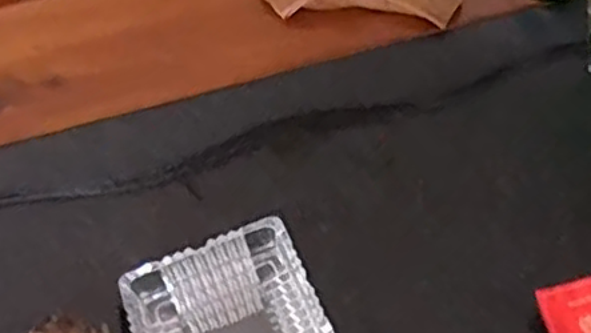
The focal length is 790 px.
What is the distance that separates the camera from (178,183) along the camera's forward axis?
0.69 meters

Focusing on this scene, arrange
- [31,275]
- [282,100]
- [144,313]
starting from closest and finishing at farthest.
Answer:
[144,313], [31,275], [282,100]

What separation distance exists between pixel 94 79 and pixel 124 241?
6.71 inches

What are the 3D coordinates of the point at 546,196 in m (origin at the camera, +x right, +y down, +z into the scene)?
(0.201, 0.024, 0.623)

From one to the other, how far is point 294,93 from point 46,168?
0.747ft

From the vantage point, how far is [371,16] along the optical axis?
763mm

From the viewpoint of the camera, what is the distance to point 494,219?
2.027 ft

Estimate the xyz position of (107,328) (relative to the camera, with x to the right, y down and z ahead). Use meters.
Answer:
(-0.142, 0.122, 0.606)

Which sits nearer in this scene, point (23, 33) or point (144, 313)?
point (144, 313)

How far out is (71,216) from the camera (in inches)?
26.78

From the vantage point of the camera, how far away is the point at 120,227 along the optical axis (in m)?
0.67

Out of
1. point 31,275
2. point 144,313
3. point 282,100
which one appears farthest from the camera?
point 282,100

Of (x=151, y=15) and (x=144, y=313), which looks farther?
(x=151, y=15)

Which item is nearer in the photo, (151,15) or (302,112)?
(302,112)

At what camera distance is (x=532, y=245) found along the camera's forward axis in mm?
597

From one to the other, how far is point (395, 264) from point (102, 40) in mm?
364

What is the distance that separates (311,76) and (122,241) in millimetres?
227

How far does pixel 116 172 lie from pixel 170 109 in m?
0.08

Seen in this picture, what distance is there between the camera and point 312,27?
77.1 centimetres

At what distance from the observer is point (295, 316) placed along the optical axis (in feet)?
1.83

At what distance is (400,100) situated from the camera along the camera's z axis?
2.287ft

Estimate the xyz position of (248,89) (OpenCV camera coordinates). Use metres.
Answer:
(-0.043, -0.071, 0.737)
